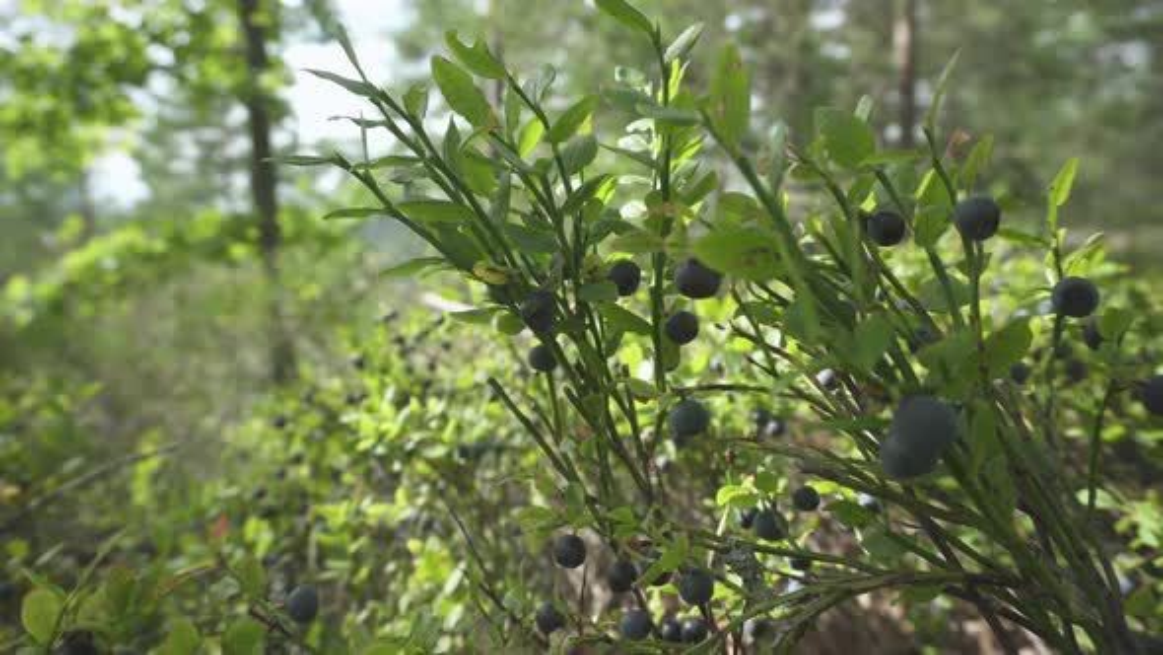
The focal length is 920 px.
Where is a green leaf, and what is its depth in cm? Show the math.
Location: (730, 99)
Edge pixels: (730, 46), (730, 150)
Apparent size = 150 − 46 = 104 px
Real size ≈ 1.8 cm
Depth = focal length × real size ÷ apparent size = 920 × 1.8 ÷ 104 = 15.9 cm
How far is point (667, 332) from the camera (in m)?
0.212
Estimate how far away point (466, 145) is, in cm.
19.8
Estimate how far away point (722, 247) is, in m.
0.156
